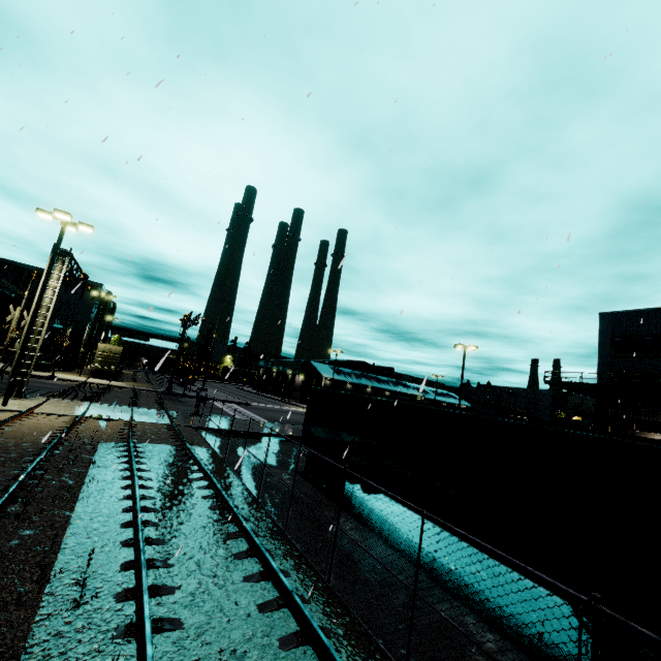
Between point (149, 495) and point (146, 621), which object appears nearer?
point (146, 621)

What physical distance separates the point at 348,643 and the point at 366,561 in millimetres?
3603

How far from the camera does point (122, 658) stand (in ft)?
12.6

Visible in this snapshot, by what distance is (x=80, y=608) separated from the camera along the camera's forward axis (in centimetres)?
455

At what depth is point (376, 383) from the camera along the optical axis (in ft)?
209

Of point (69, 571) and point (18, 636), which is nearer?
point (18, 636)

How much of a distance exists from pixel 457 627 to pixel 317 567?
11.9ft

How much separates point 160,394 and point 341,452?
3034 centimetres

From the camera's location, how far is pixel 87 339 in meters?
69.2

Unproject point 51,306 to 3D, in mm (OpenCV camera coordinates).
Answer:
(-16061, -1395, 19000)

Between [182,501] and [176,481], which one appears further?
[176,481]

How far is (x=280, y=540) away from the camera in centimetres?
752

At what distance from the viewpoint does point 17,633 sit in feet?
13.3

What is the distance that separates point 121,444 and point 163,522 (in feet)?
23.4

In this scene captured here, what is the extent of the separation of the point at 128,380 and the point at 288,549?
1807 inches

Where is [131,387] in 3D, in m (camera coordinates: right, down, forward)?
(-21.41, 6.17, 35.59)

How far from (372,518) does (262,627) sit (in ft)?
22.8

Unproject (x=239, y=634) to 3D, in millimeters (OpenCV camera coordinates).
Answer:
(-1248, 4152, 4512)

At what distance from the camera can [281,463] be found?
53.4ft

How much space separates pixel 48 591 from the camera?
4.83m

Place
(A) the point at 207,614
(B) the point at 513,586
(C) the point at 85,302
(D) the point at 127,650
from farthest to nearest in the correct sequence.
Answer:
(C) the point at 85,302
(B) the point at 513,586
(A) the point at 207,614
(D) the point at 127,650

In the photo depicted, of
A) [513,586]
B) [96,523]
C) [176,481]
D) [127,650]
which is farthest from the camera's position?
[176,481]

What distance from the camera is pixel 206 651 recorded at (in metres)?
4.17
